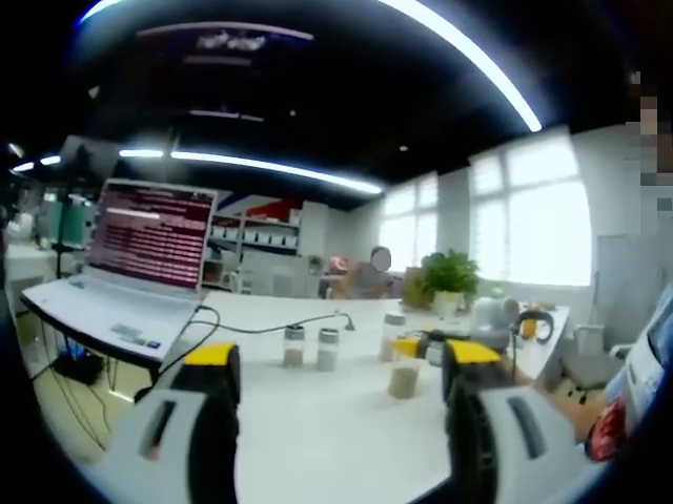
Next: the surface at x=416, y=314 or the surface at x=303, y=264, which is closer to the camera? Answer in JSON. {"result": "surface at x=416, y=314"}
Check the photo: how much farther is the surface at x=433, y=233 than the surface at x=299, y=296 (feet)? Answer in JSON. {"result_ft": 5.5}
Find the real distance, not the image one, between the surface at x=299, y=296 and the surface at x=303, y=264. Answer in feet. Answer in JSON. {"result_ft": 0.9}
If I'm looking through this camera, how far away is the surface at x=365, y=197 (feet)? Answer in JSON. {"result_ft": 18.2}
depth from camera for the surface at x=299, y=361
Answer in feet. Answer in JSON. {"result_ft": 1.4}
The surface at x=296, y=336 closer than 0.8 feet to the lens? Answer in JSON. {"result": false}
